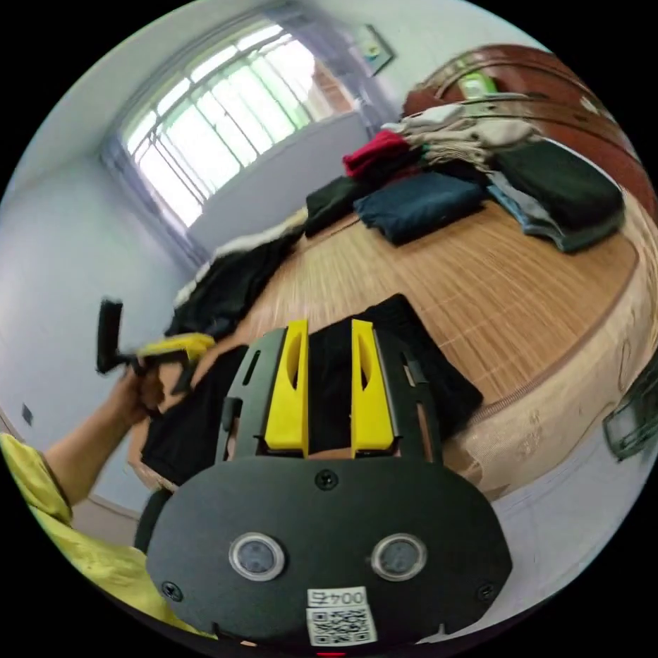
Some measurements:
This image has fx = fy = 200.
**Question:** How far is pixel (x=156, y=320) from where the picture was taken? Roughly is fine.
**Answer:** About 156 centimetres

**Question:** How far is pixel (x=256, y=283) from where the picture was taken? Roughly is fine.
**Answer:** About 84 centimetres

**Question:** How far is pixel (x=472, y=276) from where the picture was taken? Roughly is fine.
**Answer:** About 34 centimetres

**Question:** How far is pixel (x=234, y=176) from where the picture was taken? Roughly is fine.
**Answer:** About 168 centimetres

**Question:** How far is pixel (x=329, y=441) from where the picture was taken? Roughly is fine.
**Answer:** About 25 centimetres

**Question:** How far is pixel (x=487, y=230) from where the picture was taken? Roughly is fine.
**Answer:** About 38 centimetres

